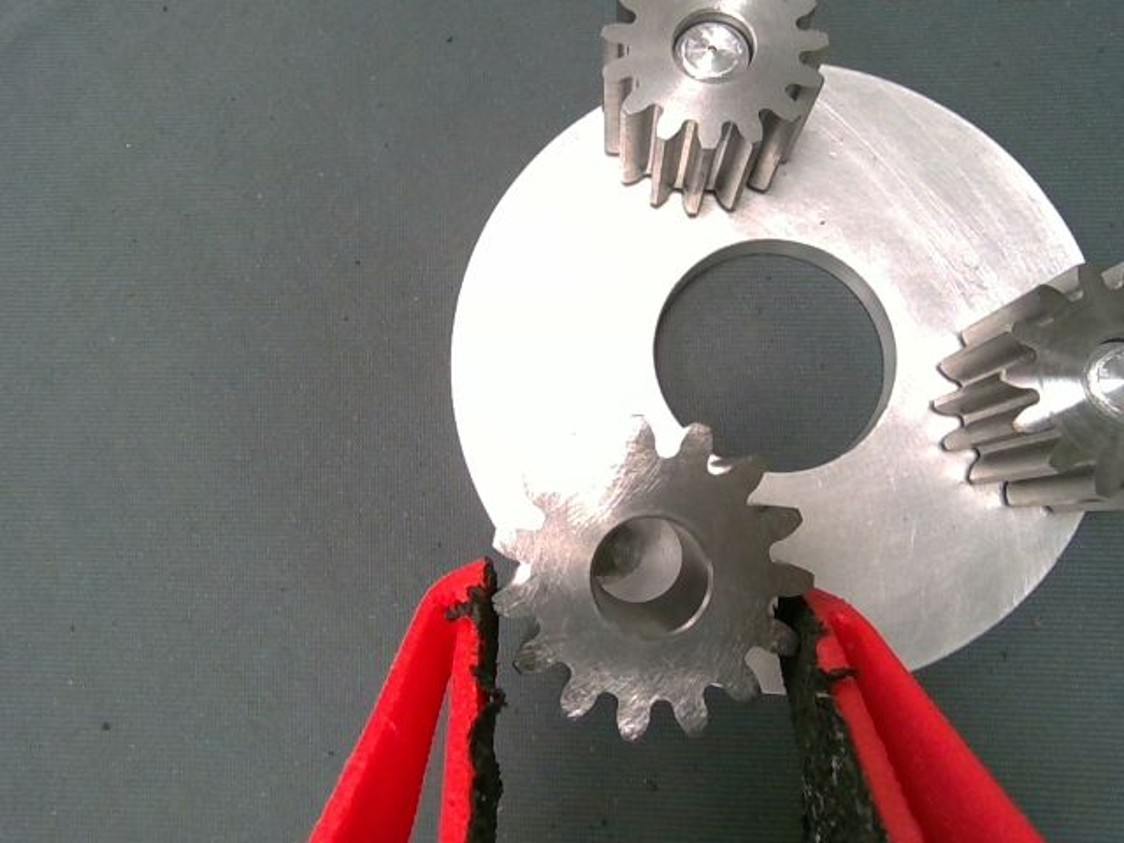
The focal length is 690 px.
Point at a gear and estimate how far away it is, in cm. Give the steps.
Pixel: (712, 83)
Endpoints: (605, 108), (810, 108)
Apparent span = 810 - 605 = 205 px
Actual span ≈ 3.9 cm
Depth = focal length · actual span / apparent span = 690 · 3.9 / 205 = 13.1 cm
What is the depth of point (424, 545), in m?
0.145
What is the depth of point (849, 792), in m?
0.069
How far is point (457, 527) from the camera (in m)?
0.145
